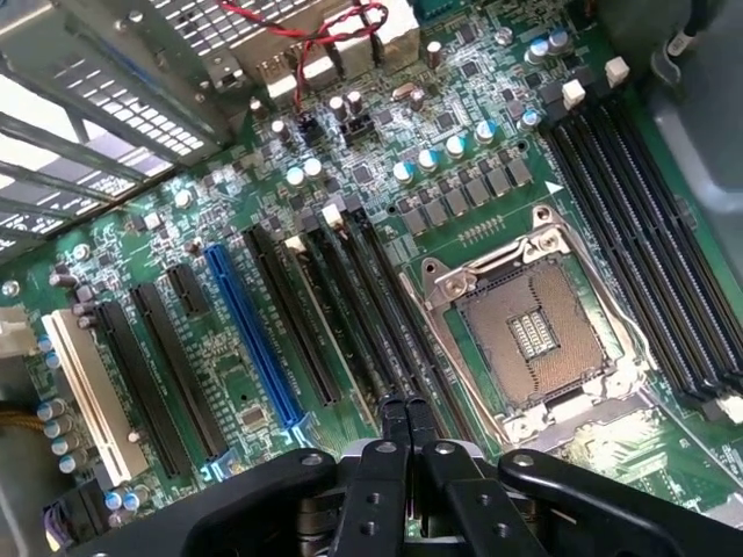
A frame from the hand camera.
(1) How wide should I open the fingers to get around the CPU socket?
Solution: approx. 3.0 in
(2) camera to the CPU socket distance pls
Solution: approx. 8.1 in
